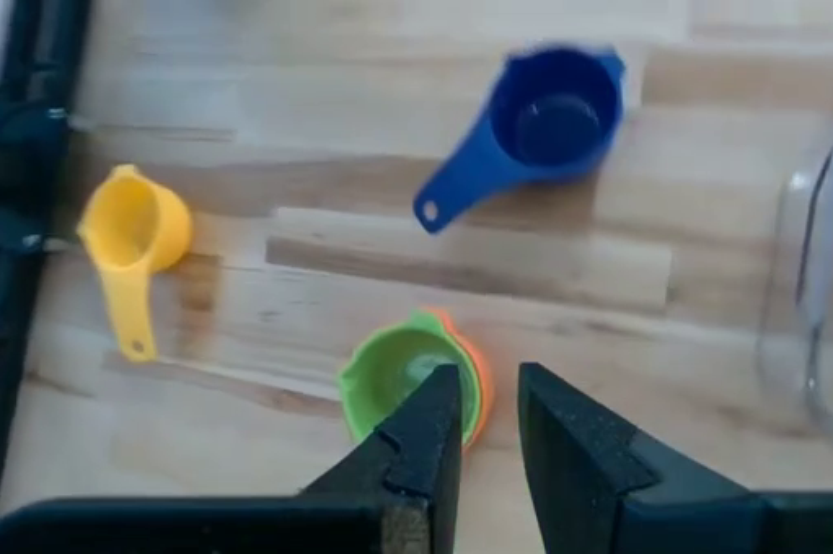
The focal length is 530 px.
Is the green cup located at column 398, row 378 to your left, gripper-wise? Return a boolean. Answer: True
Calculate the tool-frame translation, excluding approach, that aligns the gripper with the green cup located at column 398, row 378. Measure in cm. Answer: left by 3.9, down by 11.1
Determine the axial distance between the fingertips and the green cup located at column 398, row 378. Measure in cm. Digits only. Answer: 19.9
